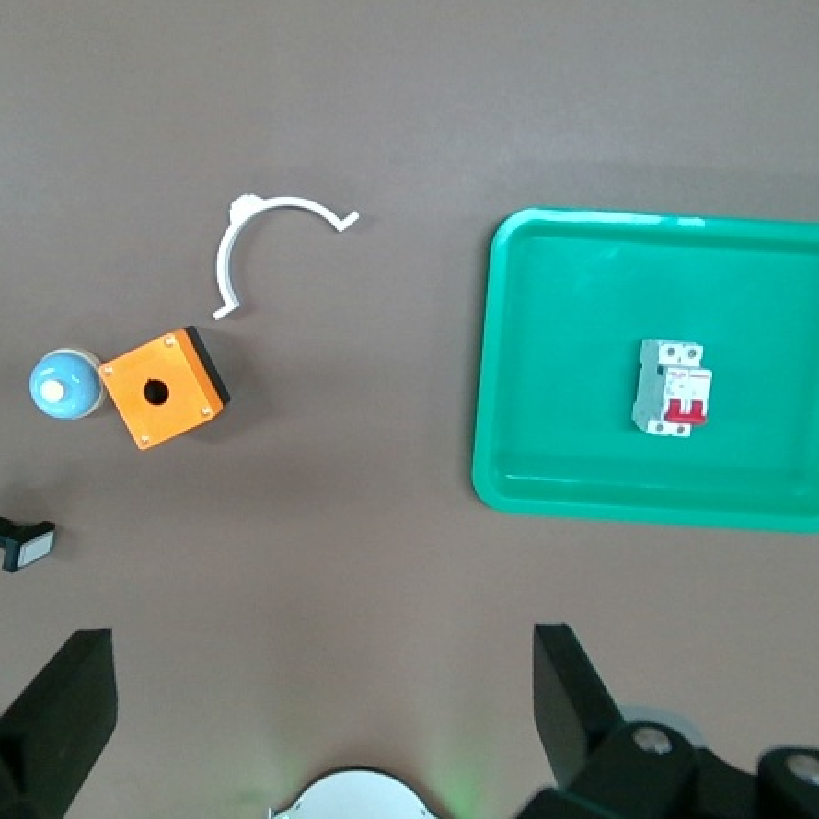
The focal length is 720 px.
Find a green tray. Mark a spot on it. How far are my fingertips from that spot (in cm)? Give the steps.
Where the fingertips would meet: at (323, 639), depth: about 16.4 cm
Green tray: at (784, 302), depth: about 60.8 cm
Forward = object depth - fingertip depth = 60.8 - 16.4 = 44.4 cm
Right of the fingertips: about 36.7 cm
Down from the fingertips: about -12.6 cm
Straight-line distance = sqrt(forward^2 + right^2 + down^2) = sqrt(44.4^2 + 36.7^2 + (-12.6)^2) = 59.0 cm
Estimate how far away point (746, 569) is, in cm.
65.4
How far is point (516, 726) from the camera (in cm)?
69.4
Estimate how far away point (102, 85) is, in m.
0.60
